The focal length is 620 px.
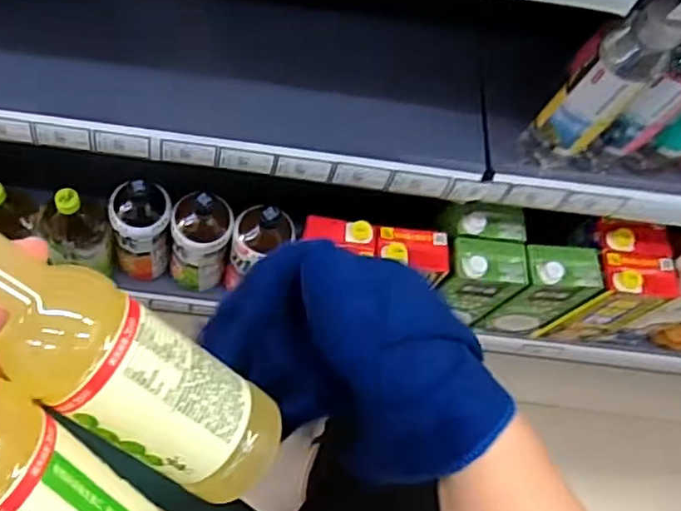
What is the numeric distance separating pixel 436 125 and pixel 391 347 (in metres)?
0.818

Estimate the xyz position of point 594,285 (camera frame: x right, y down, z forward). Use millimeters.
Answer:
(309, 41, 886)

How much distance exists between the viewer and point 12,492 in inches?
8.37

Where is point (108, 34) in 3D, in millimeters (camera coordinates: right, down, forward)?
(-392, -373, 998)

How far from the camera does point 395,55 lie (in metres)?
1.072

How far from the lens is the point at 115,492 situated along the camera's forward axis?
0.851 ft

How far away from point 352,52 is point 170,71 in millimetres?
311

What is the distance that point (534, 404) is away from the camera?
1910 mm

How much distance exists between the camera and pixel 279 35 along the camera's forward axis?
1.069 m

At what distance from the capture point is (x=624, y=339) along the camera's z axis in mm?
1078

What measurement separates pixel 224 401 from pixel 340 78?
2.919ft

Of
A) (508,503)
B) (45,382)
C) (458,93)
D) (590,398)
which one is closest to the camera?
(45,382)

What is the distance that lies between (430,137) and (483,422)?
32.48 inches

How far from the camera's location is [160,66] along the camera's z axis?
1048 millimetres

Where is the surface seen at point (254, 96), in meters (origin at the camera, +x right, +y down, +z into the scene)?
(-0.160, -0.279, 1.098)

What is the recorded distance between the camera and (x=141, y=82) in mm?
1050

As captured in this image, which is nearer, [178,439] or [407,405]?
[178,439]

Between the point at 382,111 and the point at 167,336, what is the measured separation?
34.96 inches

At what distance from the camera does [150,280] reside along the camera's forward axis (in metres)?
0.922

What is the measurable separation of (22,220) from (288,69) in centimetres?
53.1

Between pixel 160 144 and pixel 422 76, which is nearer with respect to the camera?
pixel 160 144

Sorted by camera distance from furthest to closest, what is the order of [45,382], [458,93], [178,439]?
[458,93]
[178,439]
[45,382]
